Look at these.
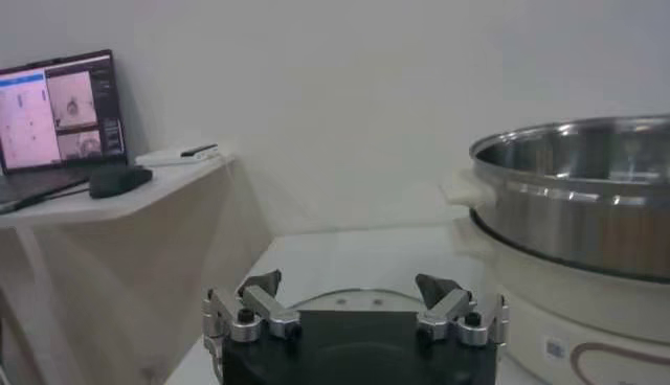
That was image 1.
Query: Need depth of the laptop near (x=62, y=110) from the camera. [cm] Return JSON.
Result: {"result_cm": 79.2}
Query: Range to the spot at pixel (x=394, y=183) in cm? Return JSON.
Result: {"result_cm": 72.8}
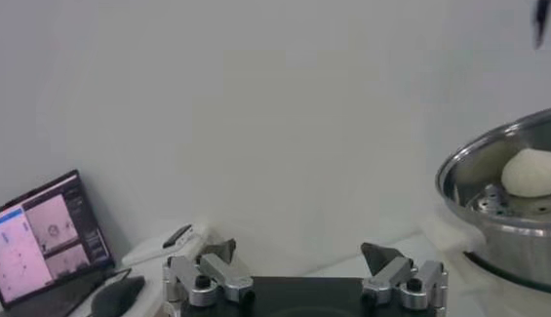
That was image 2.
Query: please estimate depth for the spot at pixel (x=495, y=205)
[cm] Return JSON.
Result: {"result_cm": 41.0}
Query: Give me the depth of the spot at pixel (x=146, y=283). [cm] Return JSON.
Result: {"result_cm": 59.0}
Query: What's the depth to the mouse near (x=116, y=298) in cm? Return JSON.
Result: {"result_cm": 51.6}
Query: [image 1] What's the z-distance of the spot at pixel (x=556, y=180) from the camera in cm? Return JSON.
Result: {"result_cm": 27.0}
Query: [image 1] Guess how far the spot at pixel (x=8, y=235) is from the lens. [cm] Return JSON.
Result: {"result_cm": 89.8}
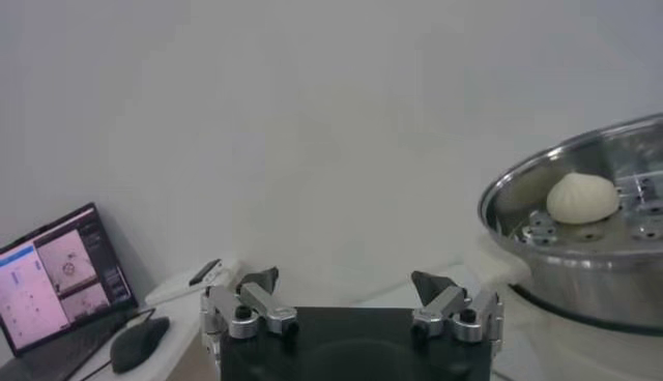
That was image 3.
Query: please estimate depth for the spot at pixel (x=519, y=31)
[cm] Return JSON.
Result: {"result_cm": 58.5}
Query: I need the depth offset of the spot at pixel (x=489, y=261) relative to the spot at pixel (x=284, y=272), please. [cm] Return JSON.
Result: {"result_cm": -41.0}
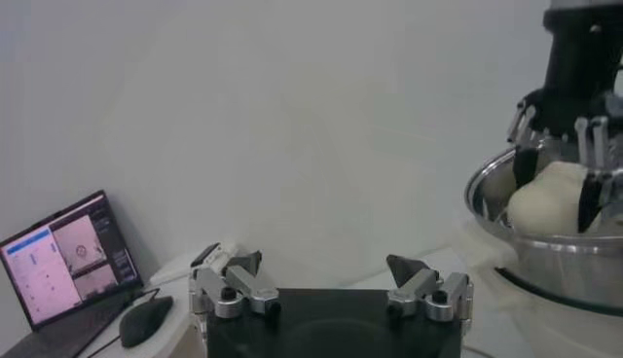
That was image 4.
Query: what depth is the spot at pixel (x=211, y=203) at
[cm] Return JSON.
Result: {"result_cm": 74.7}
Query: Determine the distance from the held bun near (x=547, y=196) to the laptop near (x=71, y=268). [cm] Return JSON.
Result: {"result_cm": 98.5}
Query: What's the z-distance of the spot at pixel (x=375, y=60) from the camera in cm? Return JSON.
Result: {"result_cm": 62.4}
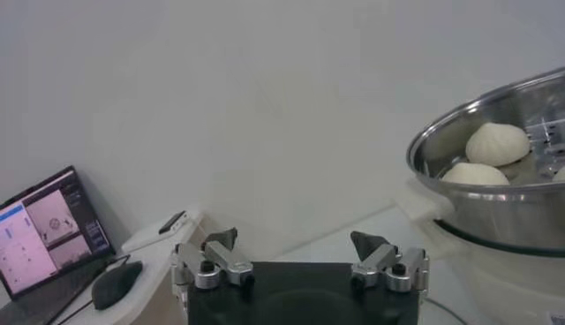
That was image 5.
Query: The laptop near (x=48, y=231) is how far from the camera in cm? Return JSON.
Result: {"result_cm": 76.3}
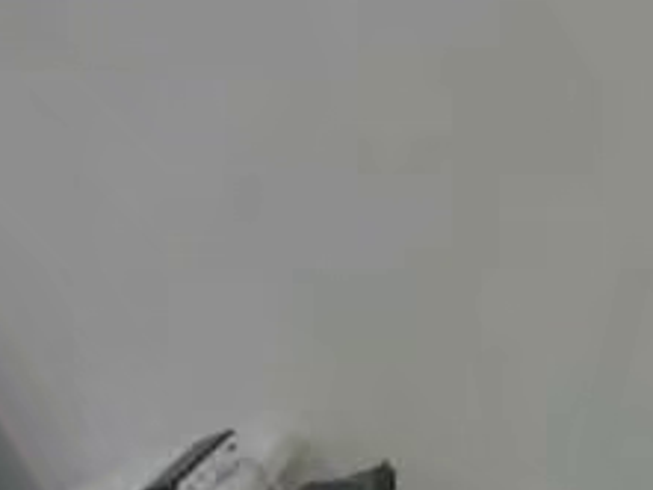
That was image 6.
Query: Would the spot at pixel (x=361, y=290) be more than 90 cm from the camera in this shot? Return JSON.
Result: {"result": false}
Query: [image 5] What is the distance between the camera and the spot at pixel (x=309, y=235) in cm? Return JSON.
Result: {"result_cm": 74.3}
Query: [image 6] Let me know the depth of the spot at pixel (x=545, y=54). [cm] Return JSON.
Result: {"result_cm": 62.7}
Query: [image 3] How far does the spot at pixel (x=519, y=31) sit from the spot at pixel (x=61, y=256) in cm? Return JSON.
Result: {"result_cm": 104.7}
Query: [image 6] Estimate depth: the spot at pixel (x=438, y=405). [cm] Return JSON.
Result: {"result_cm": 71.0}
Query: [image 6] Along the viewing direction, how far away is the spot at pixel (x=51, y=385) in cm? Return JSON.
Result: {"result_cm": 81.6}
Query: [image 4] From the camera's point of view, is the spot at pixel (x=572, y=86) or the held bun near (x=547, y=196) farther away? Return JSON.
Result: {"result": "held bun near (x=547, y=196)"}
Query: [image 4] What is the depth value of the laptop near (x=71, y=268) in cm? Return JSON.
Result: {"result_cm": 79.3}
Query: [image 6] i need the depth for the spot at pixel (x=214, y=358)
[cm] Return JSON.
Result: {"result_cm": 76.3}
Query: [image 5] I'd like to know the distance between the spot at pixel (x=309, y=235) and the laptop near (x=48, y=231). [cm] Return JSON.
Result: {"result_cm": 68.9}
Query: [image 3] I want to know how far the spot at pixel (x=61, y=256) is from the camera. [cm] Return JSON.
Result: {"result_cm": 76.6}
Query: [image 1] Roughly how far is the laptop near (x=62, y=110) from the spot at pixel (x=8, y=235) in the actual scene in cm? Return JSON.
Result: {"result_cm": 39.3}
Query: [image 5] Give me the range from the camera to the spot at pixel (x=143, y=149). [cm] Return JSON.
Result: {"result_cm": 71.7}
